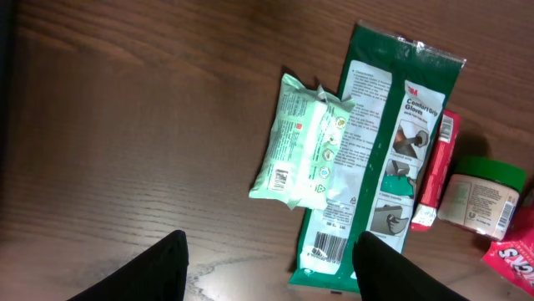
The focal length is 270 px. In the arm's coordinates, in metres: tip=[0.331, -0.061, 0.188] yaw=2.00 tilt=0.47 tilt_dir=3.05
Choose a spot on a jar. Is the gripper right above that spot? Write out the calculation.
Jar: at (479, 203)
Spot straight below the gripper: (223, 172)
Offset right in the picture ≈ 0.276 m
Offset up in the picture ≈ -0.032 m
Picture right, in the arm's axes = (cos(yaw), sin(yaw)) = (cos(2.00), sin(2.00)) = (-0.416, 0.909)
Picture up, in the arm's axes = (-sin(yaw), cos(yaw)) = (-0.909, -0.416)
Move = offset right · picture right + offset up · picture up = 0.276 · (-0.416, 0.909) + (-0.032) · (-0.909, -0.416) = (-0.086, 0.264) m
Goal = tip + move = (0.331, -0.061) + (-0.086, 0.264) = (0.245, 0.203) m
Length of the move = √((-0.086)² + 0.264²) = 0.278 m
Lined up (within 0.02 m)? 0.278 ≥ 0.02, so no
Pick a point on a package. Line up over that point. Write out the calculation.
Package: at (294, 178)
Spot straight below the gripper: (223, 172)
Offset right in the picture ≈ 0.070 m
Offset up in the picture ≈ -0.003 m
Picture right, in the arm's axes = (cos(yaw), sin(yaw)) = (cos(2.00), sin(2.00)) = (-0.416, 0.909)
Picture up, in the arm's axes = (-sin(yaw), cos(yaw)) = (-0.909, -0.416)
Move = offset right · picture right + offset up · picture up = 0.070 · (-0.416, 0.909) + (-0.003) · (-0.909, -0.416) = (-0.026, 0.065) m
Goal = tip + move = (0.331, -0.061) + (-0.026, 0.065) = (0.305, 0.004) m
Length of the move = √((-0.026)² + 0.065²) = 0.070 m
Lined up before the move (within 0.02 m)? 0.070 ≥ 0.02, so no
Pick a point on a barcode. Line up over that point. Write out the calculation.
Barcode: at (329, 245)
Spot straight below the gripper: (223, 172)
Offset right in the picture ≈ 0.116 m
Offset up in the picture ≈ -0.082 m
Picture right, in the arm's axes = (cos(yaw), sin(yaw)) = (cos(2.00), sin(2.00)) = (-0.416, 0.909)
Picture up, in the arm's axes = (-sin(yaw), cos(yaw)) = (-0.909, -0.416)
Move = offset right · picture right + offset up · picture up = 0.116 · (-0.416, 0.909) + (-0.082) · (-0.909, -0.416) = (0.026, 0.140) m
Goal = tip + move = (0.331, -0.061) + (0.026, 0.140) = (0.357, 0.079) m
Length of the move = √(0.026² + 0.140²) = 0.142 m
Lined up before the move (within 0.02 m)? 0.142 ≥ 0.02, so no
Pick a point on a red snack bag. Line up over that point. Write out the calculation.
Red snack bag: at (425, 214)
Spot straight below the gripper: (223, 172)
Offset right in the picture ≈ 0.250 m
Offset up in the picture ≈ -0.056 m
Picture right, in the arm's axes = (cos(yaw), sin(yaw)) = (cos(2.00), sin(2.00)) = (-0.416, 0.909)
Picture up, in the arm's axes = (-sin(yaw), cos(yaw)) = (-0.909, -0.416)
Move = offset right · picture right + offset up · picture up = 0.250 · (-0.416, 0.909) + (-0.056) · (-0.909, -0.416) = (-0.053, 0.251) m
Goal = tip + move = (0.331, -0.061) + (-0.053, 0.251) = (0.278, 0.190) m
Length of the move = √((-0.053)² + 0.251²) = 0.257 m
Lined up before the move (within 0.02 m)? 0.257 ≥ 0.02, so no
